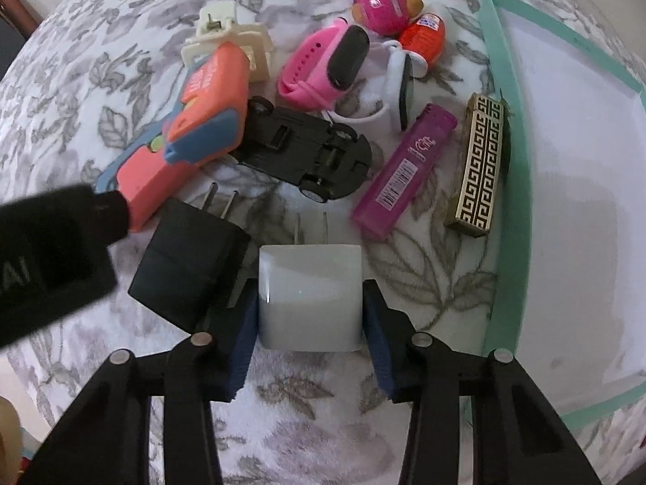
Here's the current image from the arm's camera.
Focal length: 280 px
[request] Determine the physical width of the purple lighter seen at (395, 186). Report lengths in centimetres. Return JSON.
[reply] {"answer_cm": 2.0}
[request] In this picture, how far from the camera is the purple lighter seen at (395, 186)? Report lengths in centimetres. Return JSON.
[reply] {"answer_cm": 12.4}
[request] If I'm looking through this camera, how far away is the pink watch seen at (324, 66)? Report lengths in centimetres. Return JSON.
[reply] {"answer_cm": 11.0}
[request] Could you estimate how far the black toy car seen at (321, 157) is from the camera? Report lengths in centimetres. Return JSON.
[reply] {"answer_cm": 11.9}
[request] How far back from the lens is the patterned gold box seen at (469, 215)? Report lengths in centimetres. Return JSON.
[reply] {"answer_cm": 11.4}
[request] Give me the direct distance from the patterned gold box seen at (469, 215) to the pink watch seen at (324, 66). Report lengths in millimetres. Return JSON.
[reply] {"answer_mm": 93}
